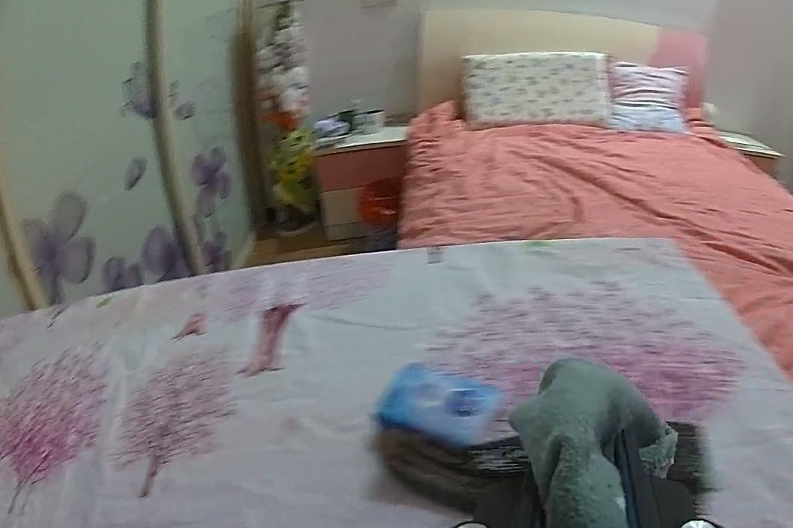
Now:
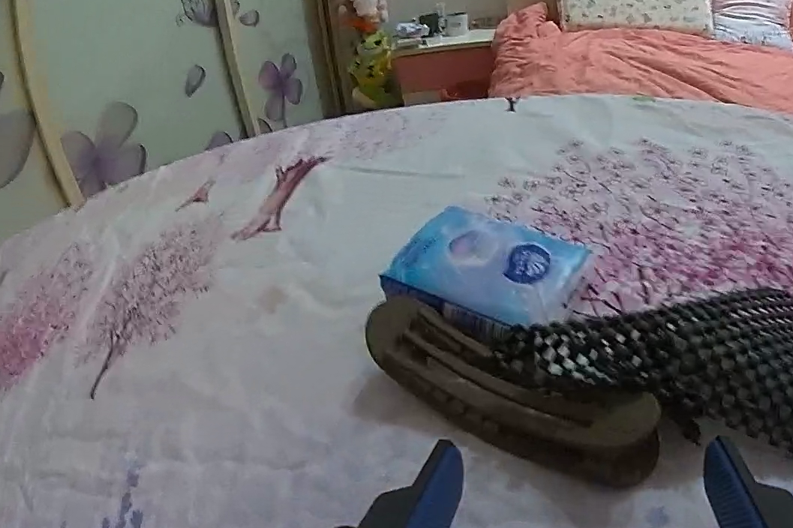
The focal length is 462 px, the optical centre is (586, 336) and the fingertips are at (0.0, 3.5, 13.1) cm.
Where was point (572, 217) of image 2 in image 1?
[486, 360]
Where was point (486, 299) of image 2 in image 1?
[443, 428]
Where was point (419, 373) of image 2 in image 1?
[409, 473]
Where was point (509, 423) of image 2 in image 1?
[468, 499]
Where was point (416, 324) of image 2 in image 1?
[403, 445]
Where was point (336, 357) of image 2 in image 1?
[350, 466]
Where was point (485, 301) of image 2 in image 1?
[443, 429]
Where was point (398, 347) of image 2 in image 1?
[393, 459]
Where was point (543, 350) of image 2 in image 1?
[479, 456]
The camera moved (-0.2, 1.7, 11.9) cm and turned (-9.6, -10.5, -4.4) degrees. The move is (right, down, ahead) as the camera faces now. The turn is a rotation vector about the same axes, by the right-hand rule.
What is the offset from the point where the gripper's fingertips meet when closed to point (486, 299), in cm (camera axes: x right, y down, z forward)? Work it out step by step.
Same point in image 1: (443, 428)
Lens distortion: too large to triangulate
Depth ≈ 16.1 cm
Right of the camera = (x - centre x) × depth / focal length = (486 - 586) × 16.1 / 462 = -3.5 cm
Down from the camera = (y - centre y) × depth / focal length = (299 - 336) × 16.1 / 462 = -1.3 cm
From the fingertips = (right, down, depth) - fingertips = (-3.5, -1.3, 16.1) - (0.0, 3.5, 13.1) = (-3.5, -4.8, 3.0) cm
Between the fingers? no
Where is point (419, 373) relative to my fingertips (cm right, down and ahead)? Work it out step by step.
Same point in image 1: (409, 473)
Lens distortion: too large to triangulate
Depth ≈ 14.4 cm
Right of the camera ≈ -5.5 cm
Down from the camera ≈ 1.2 cm
From the fingertips = (right, down, depth) - fingertips = (-5.5, 1.2, 14.4) - (0.0, 3.5, 13.1) = (-5.5, -2.3, 1.3) cm
Between the fingers? no
